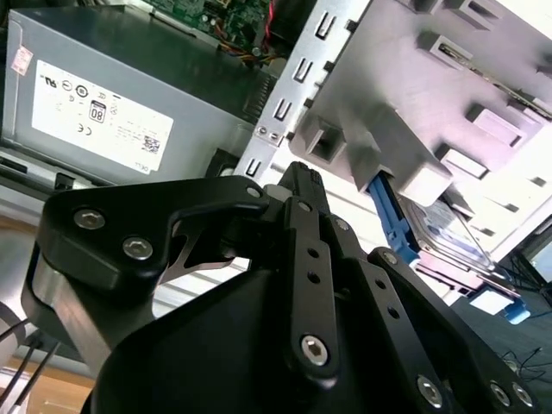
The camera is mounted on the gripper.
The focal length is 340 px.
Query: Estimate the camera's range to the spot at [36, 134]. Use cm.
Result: 20.6
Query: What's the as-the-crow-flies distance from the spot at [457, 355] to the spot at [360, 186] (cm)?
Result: 27.0
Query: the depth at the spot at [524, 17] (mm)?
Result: 297
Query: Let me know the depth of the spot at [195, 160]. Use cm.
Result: 21.1
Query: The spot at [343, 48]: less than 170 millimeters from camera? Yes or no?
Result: No
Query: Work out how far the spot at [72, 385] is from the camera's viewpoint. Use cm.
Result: 84.0
